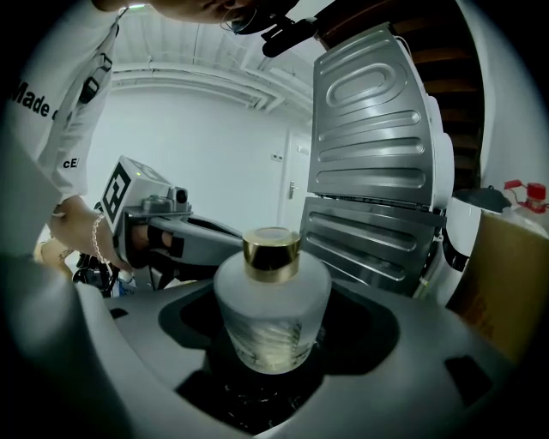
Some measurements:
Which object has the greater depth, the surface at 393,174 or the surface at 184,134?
When the surface at 393,174 and the surface at 184,134 are compared by camera distance, the farther is the surface at 184,134.
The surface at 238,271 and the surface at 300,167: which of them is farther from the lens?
Between the surface at 238,271 and the surface at 300,167, the one lying at greater depth is the surface at 300,167.
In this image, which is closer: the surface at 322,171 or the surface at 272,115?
Looking at the surface at 322,171 and the surface at 272,115, what sits nearer the lens is the surface at 322,171.
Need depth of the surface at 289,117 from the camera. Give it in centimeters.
Relative to the camera, the surface at 289,117 sits at a depth of 203 cm.
